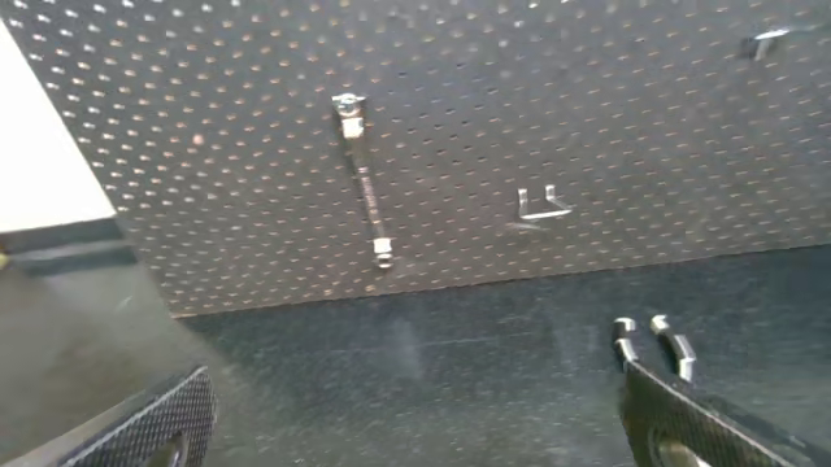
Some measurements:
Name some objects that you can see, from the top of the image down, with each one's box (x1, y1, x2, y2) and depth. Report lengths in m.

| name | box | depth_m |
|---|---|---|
| black pegboard | [0, 0, 831, 314] | 0.405 |
| metal pegboard hook | [744, 23, 831, 61] | 0.356 |
| silver wrench | [332, 93, 393, 270] | 0.383 |
| metal pegboard hook | [518, 184, 573, 221] | 0.436 |

